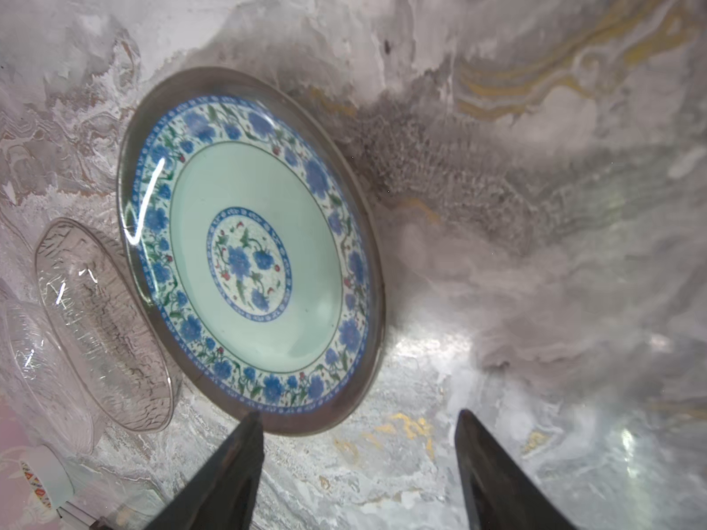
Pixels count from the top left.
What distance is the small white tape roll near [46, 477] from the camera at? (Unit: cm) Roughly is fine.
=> 43
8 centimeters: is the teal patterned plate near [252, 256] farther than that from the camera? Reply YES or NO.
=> YES
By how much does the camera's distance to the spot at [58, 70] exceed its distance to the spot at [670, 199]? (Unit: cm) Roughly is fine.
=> 10
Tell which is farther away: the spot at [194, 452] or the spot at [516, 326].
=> spot at [194, 452]
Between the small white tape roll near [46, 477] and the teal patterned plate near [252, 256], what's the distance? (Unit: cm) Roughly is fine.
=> 56
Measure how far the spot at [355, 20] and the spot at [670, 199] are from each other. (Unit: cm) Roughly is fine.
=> 10
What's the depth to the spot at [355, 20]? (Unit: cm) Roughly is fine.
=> 10
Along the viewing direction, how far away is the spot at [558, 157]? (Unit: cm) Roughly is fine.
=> 8
